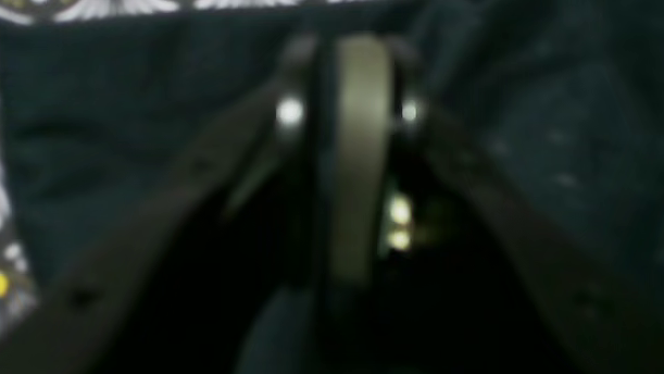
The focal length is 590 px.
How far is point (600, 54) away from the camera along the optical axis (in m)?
0.186

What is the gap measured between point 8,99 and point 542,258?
0.443ft

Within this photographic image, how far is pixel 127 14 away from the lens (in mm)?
162

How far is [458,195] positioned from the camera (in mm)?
82

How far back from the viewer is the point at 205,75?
6.23 inches

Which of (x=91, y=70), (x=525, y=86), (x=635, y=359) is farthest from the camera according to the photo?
(x=525, y=86)

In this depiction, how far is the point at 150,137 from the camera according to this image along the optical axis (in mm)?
156

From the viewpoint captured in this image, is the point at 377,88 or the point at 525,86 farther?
the point at 525,86

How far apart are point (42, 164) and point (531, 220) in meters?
0.124

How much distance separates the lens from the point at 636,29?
188 mm

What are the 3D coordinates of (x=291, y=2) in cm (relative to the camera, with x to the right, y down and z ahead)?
(-1.2, -5.6, 17.4)

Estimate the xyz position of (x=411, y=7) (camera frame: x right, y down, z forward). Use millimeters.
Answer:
(25, -56, 178)

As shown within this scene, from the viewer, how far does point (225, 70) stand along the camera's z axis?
0.159 metres

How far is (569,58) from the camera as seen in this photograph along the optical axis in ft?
0.607

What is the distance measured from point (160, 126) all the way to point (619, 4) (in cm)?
15.0

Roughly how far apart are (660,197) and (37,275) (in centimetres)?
18.3

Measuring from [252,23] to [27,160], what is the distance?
6.8 centimetres

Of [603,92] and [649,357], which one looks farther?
[603,92]

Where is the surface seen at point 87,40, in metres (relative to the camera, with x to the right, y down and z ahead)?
(-0.063, -0.038, 0.149)

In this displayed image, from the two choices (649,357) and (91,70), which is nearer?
(649,357)

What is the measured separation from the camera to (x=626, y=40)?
187 mm

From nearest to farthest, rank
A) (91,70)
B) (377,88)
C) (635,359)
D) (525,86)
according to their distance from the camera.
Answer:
(635,359)
(377,88)
(91,70)
(525,86)
